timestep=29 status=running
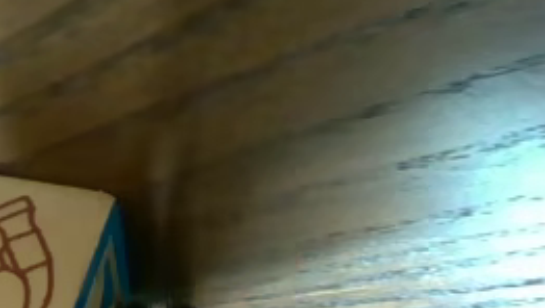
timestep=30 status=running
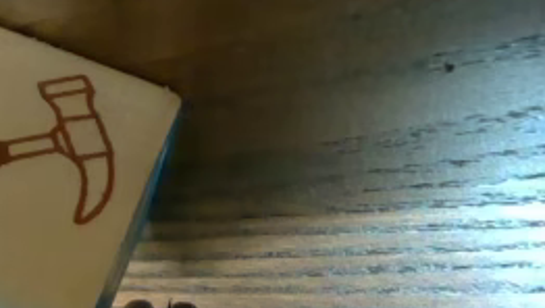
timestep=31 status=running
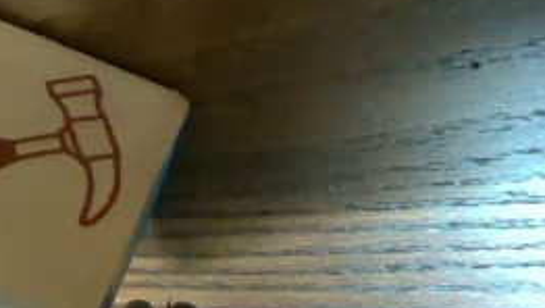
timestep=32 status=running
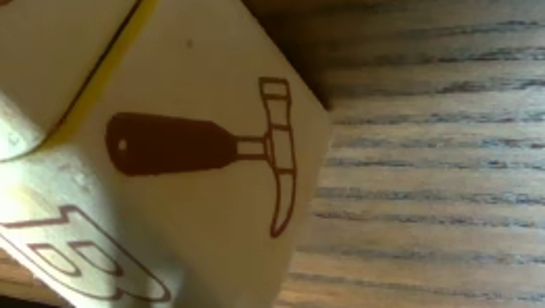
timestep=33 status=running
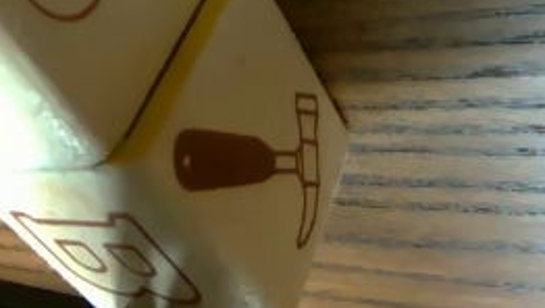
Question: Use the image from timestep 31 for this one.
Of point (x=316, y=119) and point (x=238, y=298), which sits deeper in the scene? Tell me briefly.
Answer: Point (x=238, y=298), by depth.

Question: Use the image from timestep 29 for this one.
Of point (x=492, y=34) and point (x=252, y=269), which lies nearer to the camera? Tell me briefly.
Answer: Point (x=492, y=34), by the look of it.

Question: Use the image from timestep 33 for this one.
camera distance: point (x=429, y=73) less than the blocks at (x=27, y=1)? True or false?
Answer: False

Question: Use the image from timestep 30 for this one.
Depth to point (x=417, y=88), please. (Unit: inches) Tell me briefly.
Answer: It's 2.7 in away.

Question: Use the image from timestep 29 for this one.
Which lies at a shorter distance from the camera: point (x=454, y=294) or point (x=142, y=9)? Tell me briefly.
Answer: Point (x=142, y=9) is in front.

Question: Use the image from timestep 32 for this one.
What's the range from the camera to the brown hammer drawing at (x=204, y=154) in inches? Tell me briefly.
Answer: Roughly 2.9 in from the viewpoint.

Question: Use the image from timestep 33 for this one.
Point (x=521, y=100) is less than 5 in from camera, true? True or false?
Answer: True

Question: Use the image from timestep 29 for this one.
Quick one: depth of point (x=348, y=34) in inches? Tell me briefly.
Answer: Point (x=348, y=34) sits about 2.5 in away.

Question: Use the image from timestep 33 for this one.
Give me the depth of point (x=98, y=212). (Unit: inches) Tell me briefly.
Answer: 2.7 in or so.

